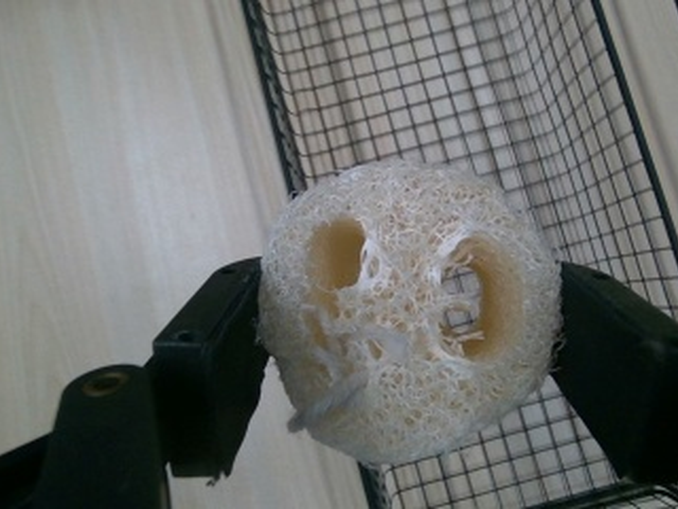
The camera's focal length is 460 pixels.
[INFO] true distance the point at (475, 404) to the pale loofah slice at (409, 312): 2.0 cm
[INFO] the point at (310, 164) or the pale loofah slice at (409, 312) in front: the pale loofah slice at (409, 312)
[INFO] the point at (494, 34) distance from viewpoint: 27.0 cm
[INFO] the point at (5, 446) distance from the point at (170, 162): 18.8 cm
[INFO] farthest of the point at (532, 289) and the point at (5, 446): the point at (5, 446)
